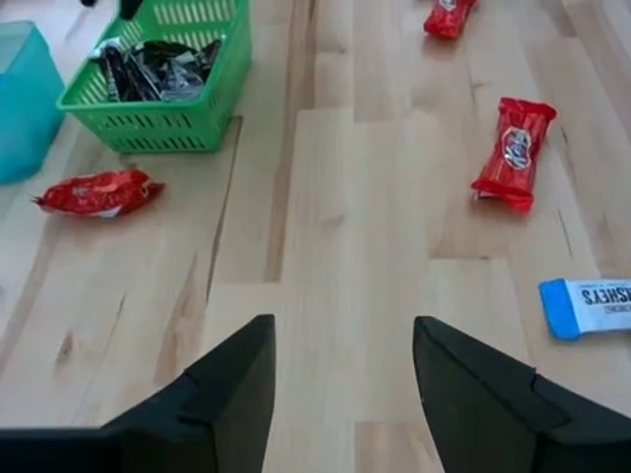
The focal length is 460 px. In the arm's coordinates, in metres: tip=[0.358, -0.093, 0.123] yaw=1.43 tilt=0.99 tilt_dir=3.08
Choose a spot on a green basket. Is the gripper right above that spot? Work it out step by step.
Green basket: at (140, 126)
Going straight down, the gripper lands at: (360, 457)
Error right in the image ≈ -0.138 m
Error up in the image ≈ 0.214 m
Image right, in the arm's axes = (cos(yaw), sin(yaw)) = (cos(1.43), sin(1.43)) = (0.140, 0.990)
Image up, in the arm's axes = (-sin(yaw), cos(yaw)) = (-0.990, 0.140)
Move = error right × image right + error up × image up = -0.138 × (0.140, 0.990) + 0.214 × (-0.990, 0.140) = (-0.231, -0.107) m
Target = tip + move = (0.358, -0.093) + (-0.231, -0.107) = (0.127, -0.200) m
Distance to move = √((-0.231)² + (-0.107)²) = 0.255 m
Lined up (within 0.02 m)? 0.255 ≥ 0.02, so no
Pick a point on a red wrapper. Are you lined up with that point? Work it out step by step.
Red wrapper: at (504, 182)
Going straight down, the gripper lands at: (360, 457)
Error right in the image ≈ 0.098 m
Error up in the image ≈ 0.148 m
Image right, in the arm's axes = (cos(yaw), sin(yaw)) = (cos(1.43), sin(1.43)) = (0.140, 0.990)
Image up, in the arm's axes = (-sin(yaw), cos(yaw)) = (-0.990, 0.140)
Move = error right × image right + error up × image up = 0.098 × (0.140, 0.990) + 0.148 × (-0.990, 0.140) = (-0.133, 0.118) m
Target = tip + move = (0.358, -0.093) + (-0.133, 0.118) = (0.225, 0.025) m
Distance to move = √((-0.133)² + 0.118²) = 0.178 m
Lined up (within 0.02 m)? 0.178 ≥ 0.02, so no
